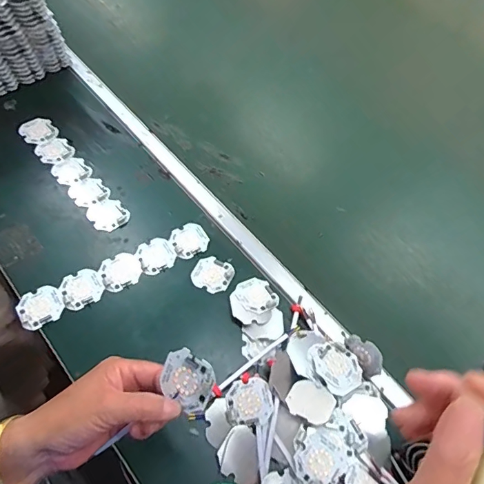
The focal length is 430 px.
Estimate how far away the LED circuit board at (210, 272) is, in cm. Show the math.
Edges: (194, 266), (230, 283)
Physical size ≈ 5.0 cm
Size in pixels = sqrt((230 - 194)^2 + (283 - 266)^2) = 40 px
Depth = focal length * physical size / size in pixels = 430 * 5.0 / 40 = 53.8 cm
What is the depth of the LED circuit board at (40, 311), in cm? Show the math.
Edges: (17, 316), (62, 296)
Physical size ≈ 5.7 cm
Size in pixels = sqrt((62 - 17)^2 + (316 - 296)^2) = 49 px
Depth = focal length * physical size / size in pixels = 430 * 5.7 / 49 = 50.0 cm
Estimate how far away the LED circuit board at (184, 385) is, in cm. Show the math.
Edges: (164, 364), (212, 396)
Physical size ≈ 4.7 cm
Size in pixels = sqrt((212 - 164)^2 + (396 - 364)^2) = 58 px
Depth = focal length * physical size / size in pixels = 430 * 4.7 / 58 = 34.8 cm
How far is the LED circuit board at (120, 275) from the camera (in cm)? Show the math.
Edges: (102, 280), (141, 263)
Physical size ≈ 5.2 cm
Size in pixels = sqrt((141 - 102)^2 + (280 - 263)^2) = 43 px
Depth = focal length * physical size / size in pixels = 430 * 5.2 / 43 = 52.0 cm
